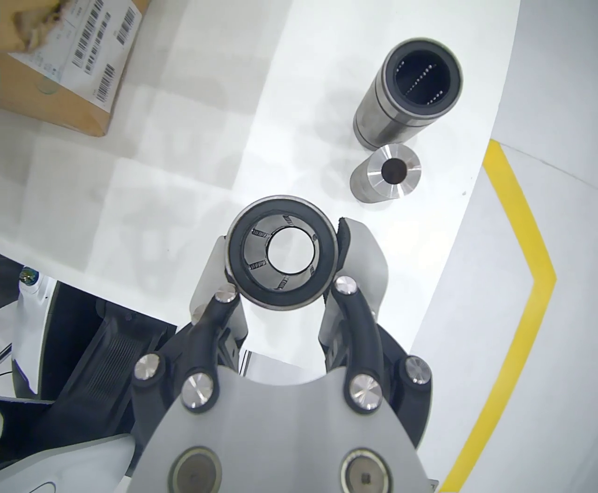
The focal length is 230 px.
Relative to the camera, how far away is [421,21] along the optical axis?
185 millimetres

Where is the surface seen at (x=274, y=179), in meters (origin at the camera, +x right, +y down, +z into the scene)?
(-0.014, -0.053, 0.204)

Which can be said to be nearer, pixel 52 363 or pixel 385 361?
pixel 385 361

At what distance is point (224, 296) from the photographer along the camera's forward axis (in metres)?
0.091

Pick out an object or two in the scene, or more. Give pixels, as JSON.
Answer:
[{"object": "black end ring", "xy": [248, 274]}]

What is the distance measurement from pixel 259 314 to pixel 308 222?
0.145 metres

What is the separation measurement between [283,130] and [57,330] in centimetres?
67.6

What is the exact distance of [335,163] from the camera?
0.200 meters

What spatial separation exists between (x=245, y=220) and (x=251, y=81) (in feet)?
0.550

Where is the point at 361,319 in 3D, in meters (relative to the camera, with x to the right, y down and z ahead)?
(0.025, 0.029, 0.077)

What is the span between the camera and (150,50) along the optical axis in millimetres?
199

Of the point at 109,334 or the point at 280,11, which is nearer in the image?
the point at 280,11

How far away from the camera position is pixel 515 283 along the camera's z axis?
0.743 meters

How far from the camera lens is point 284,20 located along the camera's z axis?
0.193 m

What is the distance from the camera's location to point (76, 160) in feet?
0.689

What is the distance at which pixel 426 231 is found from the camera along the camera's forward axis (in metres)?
0.198

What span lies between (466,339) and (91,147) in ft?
3.646

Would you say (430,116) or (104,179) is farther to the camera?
(104,179)
